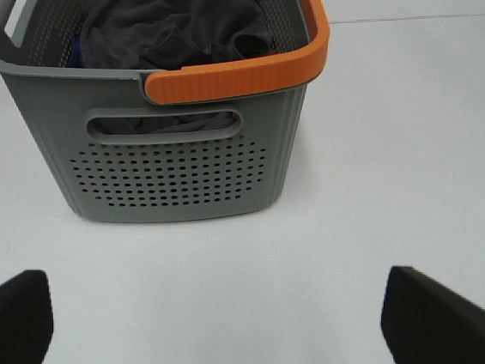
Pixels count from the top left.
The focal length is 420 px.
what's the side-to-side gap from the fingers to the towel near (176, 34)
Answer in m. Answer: About 0.040 metres left, I think.
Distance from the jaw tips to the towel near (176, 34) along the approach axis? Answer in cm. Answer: Approx. 40.1 centimetres.
